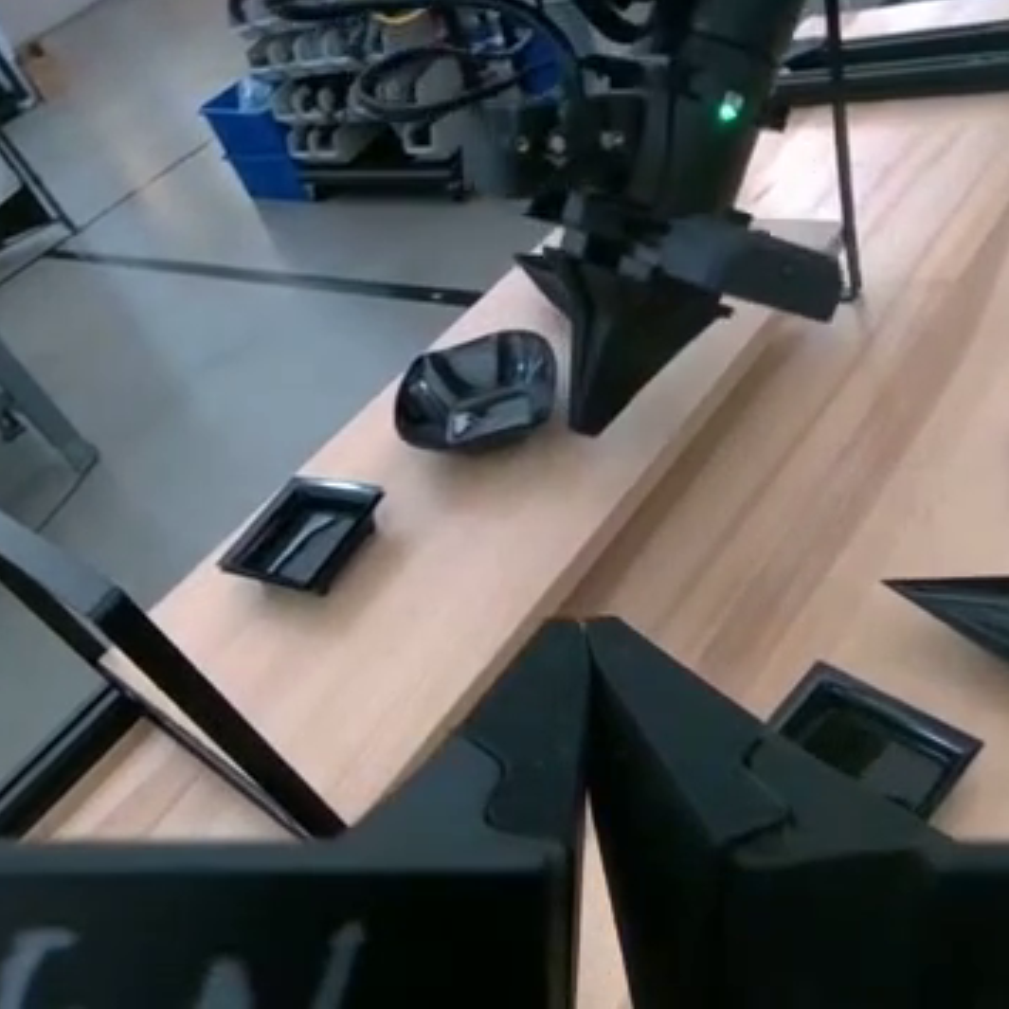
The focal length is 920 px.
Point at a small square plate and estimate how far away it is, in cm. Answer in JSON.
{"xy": [842, 720], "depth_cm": 32.3}
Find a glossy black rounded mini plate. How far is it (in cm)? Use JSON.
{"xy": [476, 393], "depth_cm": 47.0}
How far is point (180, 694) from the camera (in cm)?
26.6
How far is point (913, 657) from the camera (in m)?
0.342
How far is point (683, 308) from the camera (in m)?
0.372
